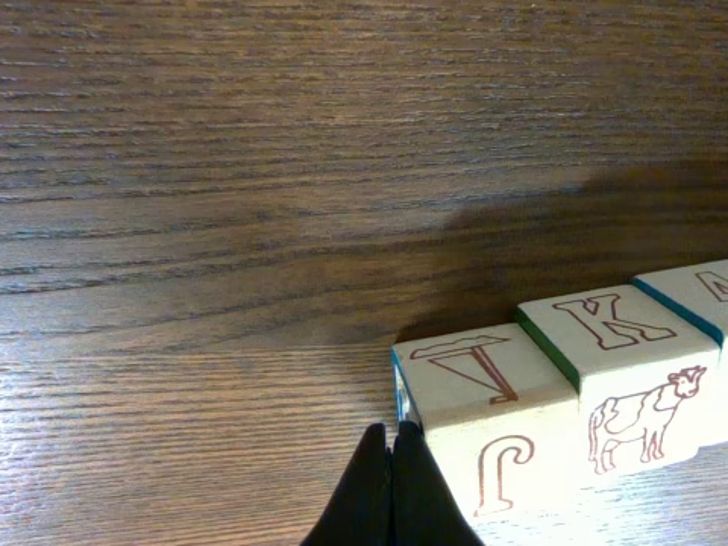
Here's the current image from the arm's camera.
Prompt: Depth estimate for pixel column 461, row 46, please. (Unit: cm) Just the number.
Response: 9.2

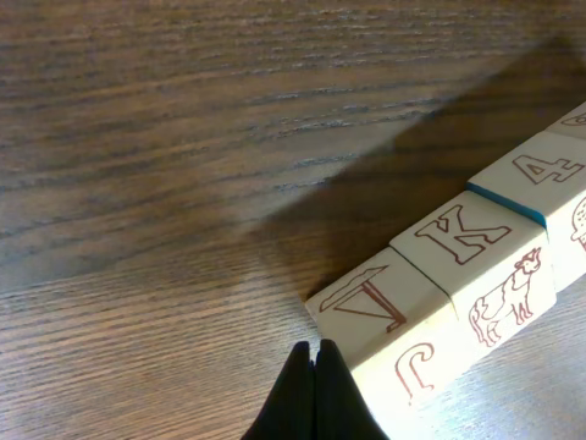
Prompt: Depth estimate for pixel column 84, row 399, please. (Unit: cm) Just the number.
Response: 10.7

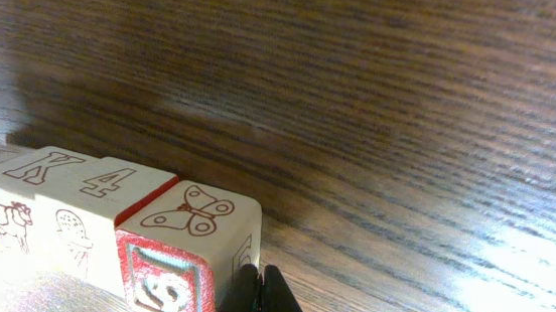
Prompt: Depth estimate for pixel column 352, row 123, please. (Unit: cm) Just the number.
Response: 8.3

